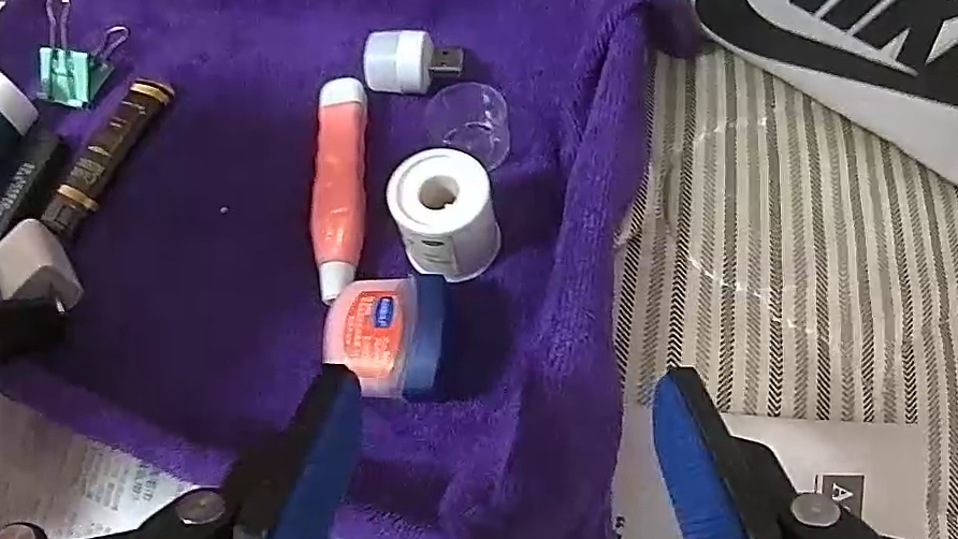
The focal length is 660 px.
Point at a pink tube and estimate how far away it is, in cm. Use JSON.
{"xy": [335, 205], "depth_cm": 20.6}
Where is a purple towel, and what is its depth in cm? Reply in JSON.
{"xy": [192, 351], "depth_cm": 19.6}
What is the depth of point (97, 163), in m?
0.229
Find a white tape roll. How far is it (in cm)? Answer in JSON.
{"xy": [437, 195], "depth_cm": 19.1}
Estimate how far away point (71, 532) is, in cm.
16.7
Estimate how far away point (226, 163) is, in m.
0.235
